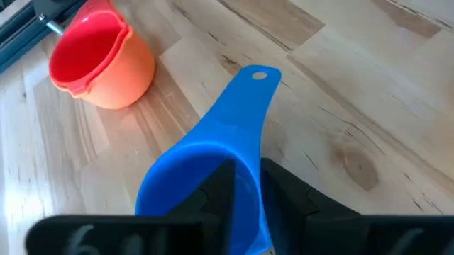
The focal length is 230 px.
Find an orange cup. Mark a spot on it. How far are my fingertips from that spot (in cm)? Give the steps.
Where the fingertips would meet: at (249, 169), depth ≈ 11.0 cm
Orange cup: at (101, 63), depth ≈ 18.1 cm
Forward = object depth - fingertip depth = 18.1 - 11.0 = 7.1 cm
Right of the fingertips ≈ -11.1 cm
Down from the fingertips ≈ -7.1 cm
Total distance = √(forward² + right² + down²) = √(7.1² + (-11.1)² + (-7.1)²) = 15.0 cm
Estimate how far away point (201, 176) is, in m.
0.13
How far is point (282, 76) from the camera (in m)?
0.19
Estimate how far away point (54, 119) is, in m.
0.27
